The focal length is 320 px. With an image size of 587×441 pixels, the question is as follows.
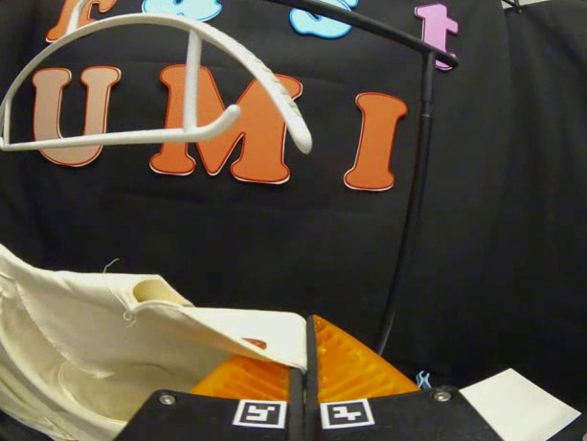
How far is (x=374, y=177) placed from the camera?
832 mm

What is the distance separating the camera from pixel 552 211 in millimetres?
770

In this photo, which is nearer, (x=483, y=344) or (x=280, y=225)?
(x=280, y=225)

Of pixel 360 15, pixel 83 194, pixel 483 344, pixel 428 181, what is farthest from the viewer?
pixel 483 344

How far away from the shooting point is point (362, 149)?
0.802 m

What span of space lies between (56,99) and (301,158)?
0.765 meters

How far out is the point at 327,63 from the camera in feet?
2.370

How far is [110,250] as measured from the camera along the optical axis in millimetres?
790

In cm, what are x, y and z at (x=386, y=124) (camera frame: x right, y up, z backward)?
(26.3, 30.2, -79.2)

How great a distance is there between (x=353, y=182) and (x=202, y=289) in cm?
55.4

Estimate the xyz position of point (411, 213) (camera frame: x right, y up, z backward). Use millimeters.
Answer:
(155, 7, -383)

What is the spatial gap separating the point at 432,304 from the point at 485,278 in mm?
250

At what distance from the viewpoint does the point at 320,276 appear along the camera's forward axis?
895 millimetres

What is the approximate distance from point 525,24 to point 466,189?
858 mm

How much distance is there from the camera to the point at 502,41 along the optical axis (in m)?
0.787

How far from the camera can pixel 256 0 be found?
25.14 inches

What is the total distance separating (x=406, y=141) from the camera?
2.690 ft

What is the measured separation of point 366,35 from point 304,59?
216 millimetres

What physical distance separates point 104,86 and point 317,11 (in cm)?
70.1

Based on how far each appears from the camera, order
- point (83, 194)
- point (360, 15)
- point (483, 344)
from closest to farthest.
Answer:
point (360, 15) → point (83, 194) → point (483, 344)

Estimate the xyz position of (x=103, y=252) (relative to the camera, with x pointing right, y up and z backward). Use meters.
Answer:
(-0.566, -0.129, -0.791)

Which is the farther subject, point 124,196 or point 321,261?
point 321,261

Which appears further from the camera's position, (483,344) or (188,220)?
(483,344)
